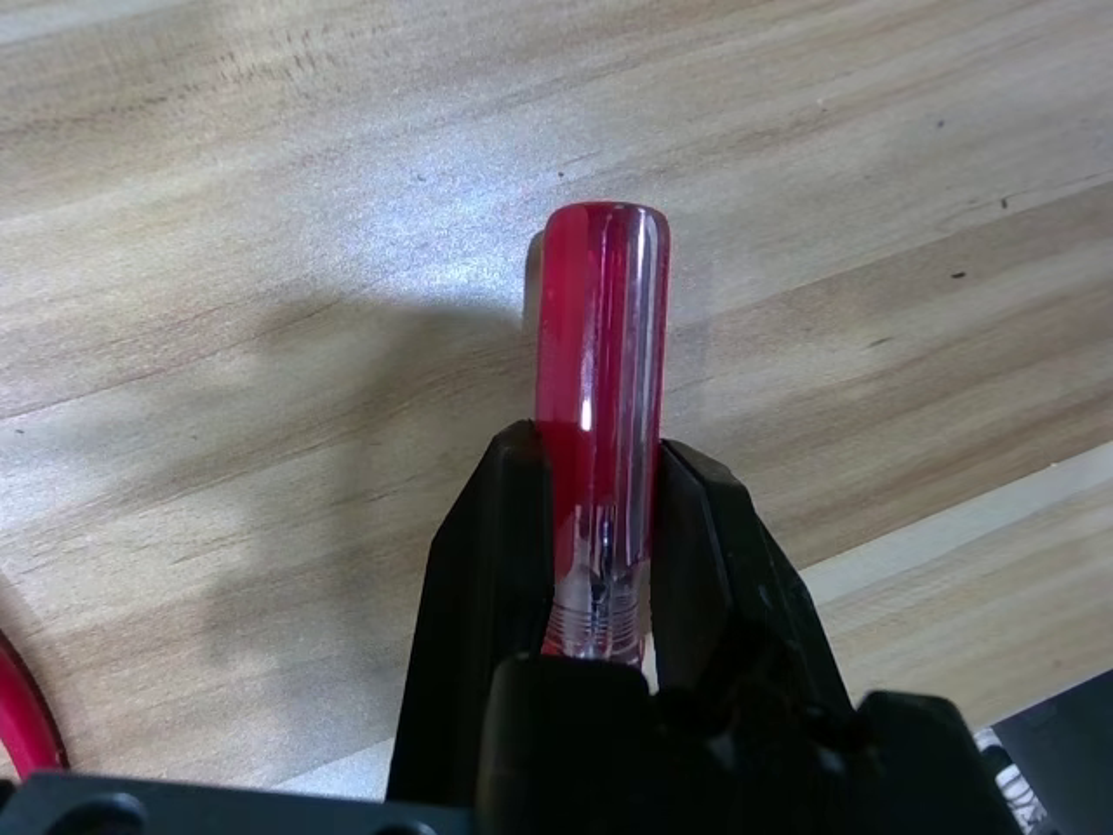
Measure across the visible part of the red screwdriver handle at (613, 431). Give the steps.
Physical size ≈ 2.0 cm
Edges: (537, 428), (659, 434)
Size in the image = √((659 - 537)² + (434 - 428)²) = 122 px
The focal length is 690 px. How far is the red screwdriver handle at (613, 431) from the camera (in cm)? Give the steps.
Distance = focal length × physical size / size in the image = 690 × 2.0 / 122 = 11.3 cm
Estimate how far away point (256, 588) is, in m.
0.12
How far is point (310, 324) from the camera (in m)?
0.12
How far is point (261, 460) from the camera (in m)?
0.12
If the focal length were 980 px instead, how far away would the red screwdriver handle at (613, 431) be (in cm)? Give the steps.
Distance = focal length × physical size / size in the image = 980 × 2.0 / 122 = 16.1 cm
